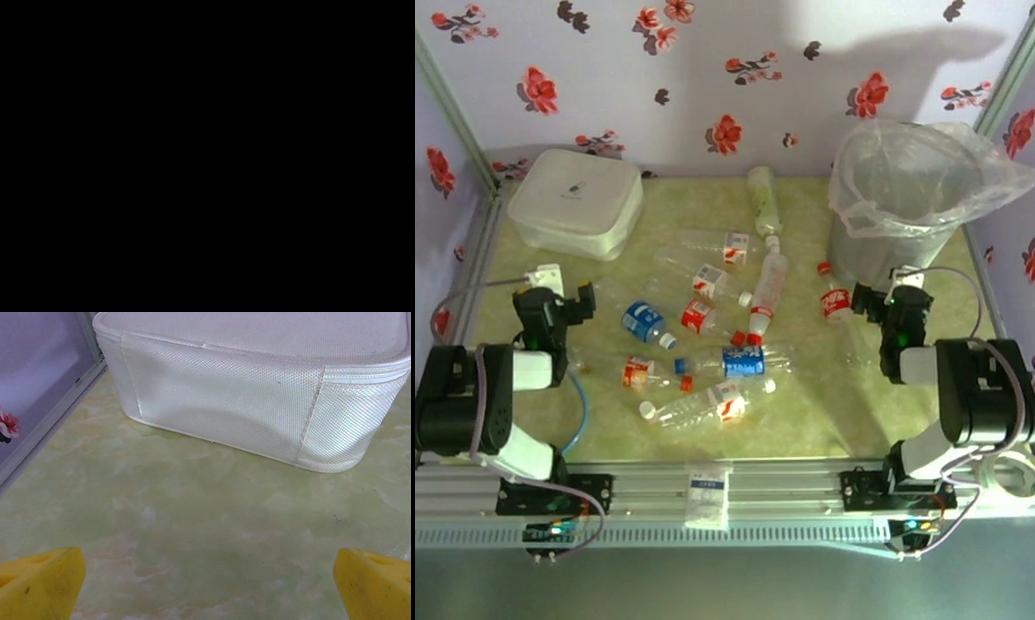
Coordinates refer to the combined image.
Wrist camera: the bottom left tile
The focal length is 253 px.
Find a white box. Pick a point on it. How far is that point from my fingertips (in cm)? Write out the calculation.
Where the fingertips would meet: pixel (208, 544), depth ≈ 9.5 cm
White box: pixel (257, 396), depth ≈ 17.6 cm
Ahead = object depth - fingertip depth = 17.6 - 9.5 = 8.1 cm
Right of the fingertips ≈ 3.5 cm
Down from the fingertips ≈ -7.8 cm
Total distance = sqrt(ahead^2 + right^2 + down^2) = sqrt(8.1^2 + 3.5^2 + (-7.8)^2) = 11.8 cm
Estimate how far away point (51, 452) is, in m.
0.244
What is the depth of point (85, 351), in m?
0.419
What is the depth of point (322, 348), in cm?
15.9
